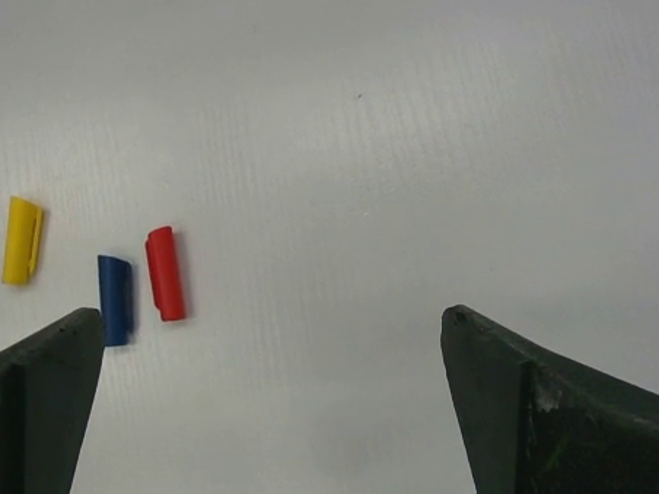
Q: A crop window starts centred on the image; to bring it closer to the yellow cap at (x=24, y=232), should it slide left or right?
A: left
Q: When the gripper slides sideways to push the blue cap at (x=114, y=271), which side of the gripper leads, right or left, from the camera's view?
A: left
